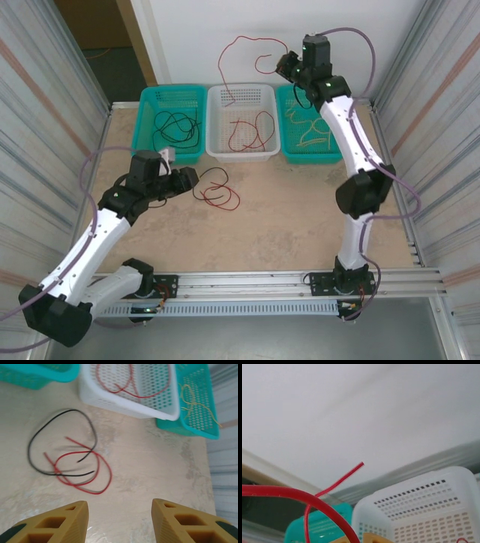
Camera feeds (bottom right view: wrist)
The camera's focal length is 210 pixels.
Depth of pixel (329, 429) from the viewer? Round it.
Roughly 44 centimeters
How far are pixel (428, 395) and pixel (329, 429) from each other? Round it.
Roughly 20 centimeters
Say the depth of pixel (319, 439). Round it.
Roughly 47 centimeters
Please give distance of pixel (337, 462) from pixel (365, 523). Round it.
Roughly 16 centimeters
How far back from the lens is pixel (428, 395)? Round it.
Roughly 37 centimeters
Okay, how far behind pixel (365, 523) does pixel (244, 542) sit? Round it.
Roughly 25 centimeters
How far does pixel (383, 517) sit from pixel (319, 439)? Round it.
Roughly 23 centimeters
